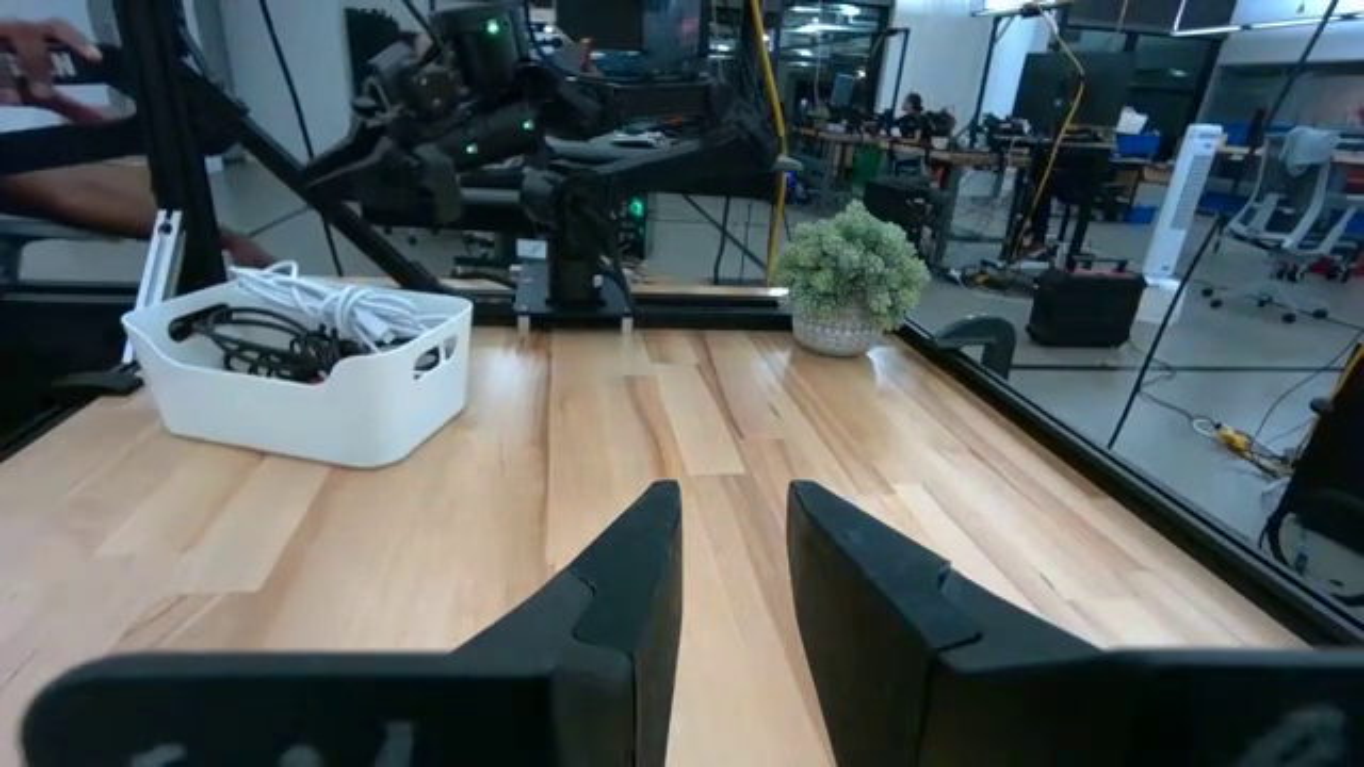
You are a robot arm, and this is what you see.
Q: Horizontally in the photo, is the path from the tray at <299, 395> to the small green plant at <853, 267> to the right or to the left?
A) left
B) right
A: B
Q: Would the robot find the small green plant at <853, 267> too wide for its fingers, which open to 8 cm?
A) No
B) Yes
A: B
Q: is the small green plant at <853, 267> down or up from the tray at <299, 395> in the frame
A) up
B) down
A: A
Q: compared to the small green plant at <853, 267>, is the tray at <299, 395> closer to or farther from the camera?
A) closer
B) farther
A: A
